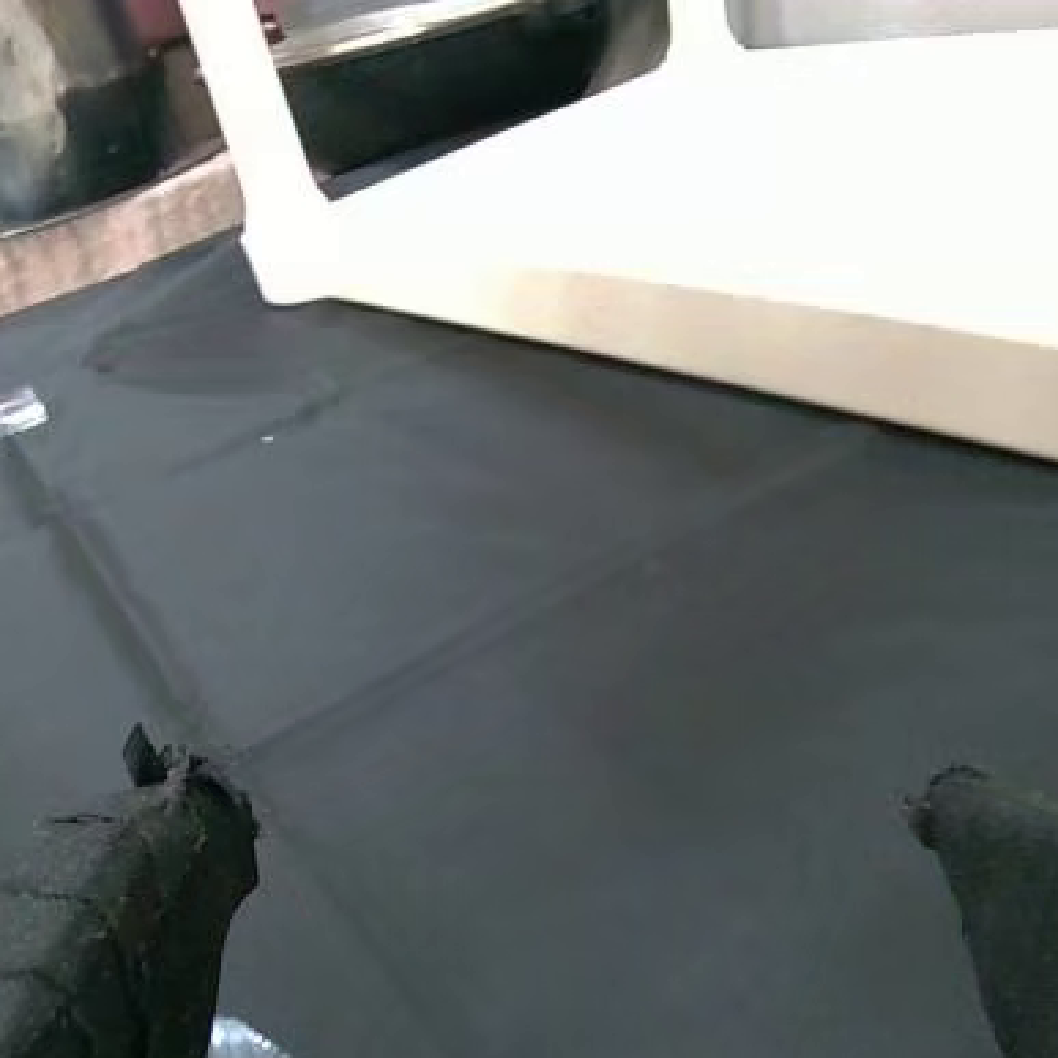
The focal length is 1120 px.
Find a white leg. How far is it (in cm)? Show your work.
Position in the image: (285, 206)
Endpoints: (230, 155), (299, 136)
Span in the image = sqrt((299 - 230)^2 + (155 - 136)^2) = 72 px
Real span: about 3.5 cm
Depth = focal length * real span / span in the image = 1120 * 3.5 / 72 = 54.4 cm
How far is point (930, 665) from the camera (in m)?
0.253
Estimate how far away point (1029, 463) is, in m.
0.316
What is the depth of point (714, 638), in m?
0.279
